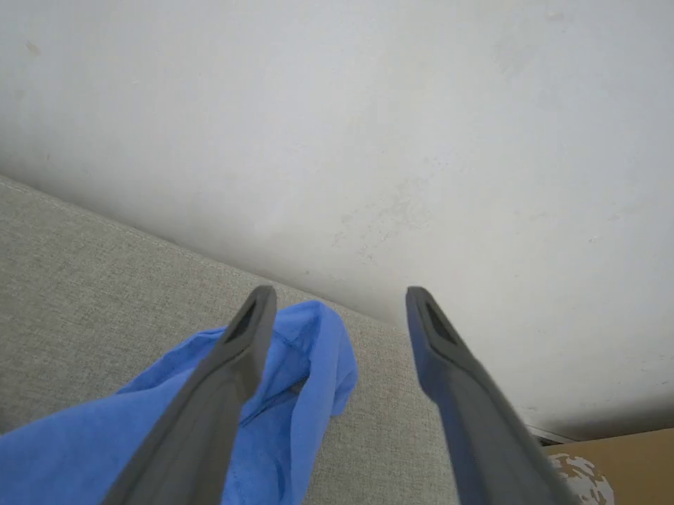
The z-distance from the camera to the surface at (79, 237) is 26.0 centimeters.
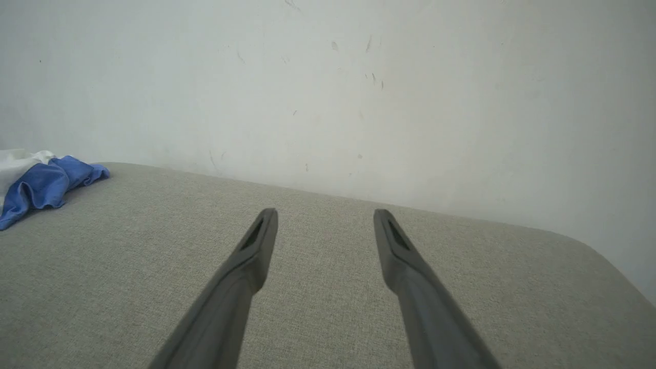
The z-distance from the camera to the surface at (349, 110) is 52.3 centimeters.
